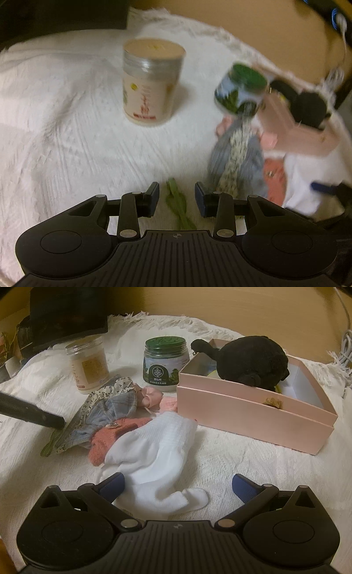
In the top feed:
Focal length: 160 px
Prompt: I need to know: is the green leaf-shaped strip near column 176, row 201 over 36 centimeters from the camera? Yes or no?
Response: no

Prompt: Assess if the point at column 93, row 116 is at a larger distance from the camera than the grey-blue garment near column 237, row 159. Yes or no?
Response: yes

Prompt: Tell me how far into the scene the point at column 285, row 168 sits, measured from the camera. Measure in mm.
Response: 232

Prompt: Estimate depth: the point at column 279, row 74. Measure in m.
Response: 0.328

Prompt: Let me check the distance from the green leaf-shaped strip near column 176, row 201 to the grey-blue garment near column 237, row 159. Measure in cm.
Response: 8.4

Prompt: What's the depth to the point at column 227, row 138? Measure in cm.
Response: 18.9

